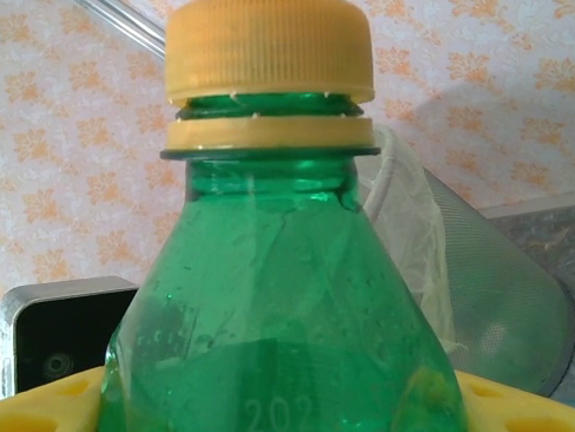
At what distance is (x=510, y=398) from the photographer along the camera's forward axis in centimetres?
7.7

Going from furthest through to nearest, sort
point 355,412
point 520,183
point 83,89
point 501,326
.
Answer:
1. point 83,89
2. point 520,183
3. point 501,326
4. point 355,412

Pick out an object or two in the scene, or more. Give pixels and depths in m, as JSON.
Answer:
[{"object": "smooth green bottle", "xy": [278, 293], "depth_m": 0.065}, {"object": "ridged yellow cap", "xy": [269, 46], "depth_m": 0.068}]

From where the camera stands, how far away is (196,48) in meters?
0.070

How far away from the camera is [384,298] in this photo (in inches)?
2.72

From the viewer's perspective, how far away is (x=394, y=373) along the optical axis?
0.064 metres

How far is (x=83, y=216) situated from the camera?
2.351 ft

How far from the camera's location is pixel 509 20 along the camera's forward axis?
45.1 centimetres

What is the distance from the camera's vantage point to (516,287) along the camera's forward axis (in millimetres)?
459

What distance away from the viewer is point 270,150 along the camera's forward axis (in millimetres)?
69

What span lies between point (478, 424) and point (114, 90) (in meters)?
0.793

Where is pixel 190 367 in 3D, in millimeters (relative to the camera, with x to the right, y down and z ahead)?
(-13, 20, 62)

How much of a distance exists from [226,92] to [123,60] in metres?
0.785

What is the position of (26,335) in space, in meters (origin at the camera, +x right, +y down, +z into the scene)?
(-0.082, 0.038, 0.142)

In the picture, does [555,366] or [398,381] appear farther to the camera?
[555,366]

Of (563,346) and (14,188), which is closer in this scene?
(563,346)

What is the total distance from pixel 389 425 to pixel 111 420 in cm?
4.0
